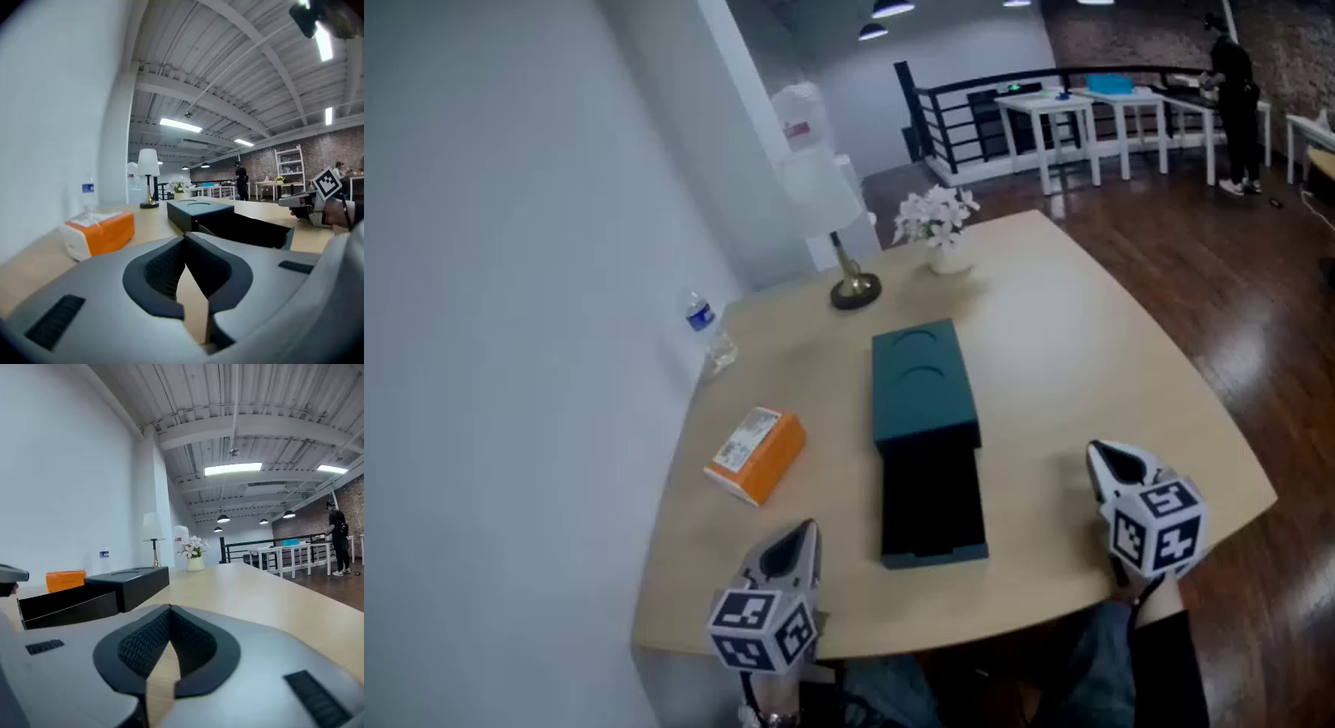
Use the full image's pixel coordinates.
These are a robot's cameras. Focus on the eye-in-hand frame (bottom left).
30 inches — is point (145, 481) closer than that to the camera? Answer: no
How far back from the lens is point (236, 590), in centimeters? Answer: It's roughly 31.0 centimeters from the lens.
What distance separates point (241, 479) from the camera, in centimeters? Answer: I'd say 281.5 centimeters.
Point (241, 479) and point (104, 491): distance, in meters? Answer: approx 3.202 meters
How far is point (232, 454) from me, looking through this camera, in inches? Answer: Depth: 65.3 inches.
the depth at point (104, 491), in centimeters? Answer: About 86.3 centimeters from the camera.
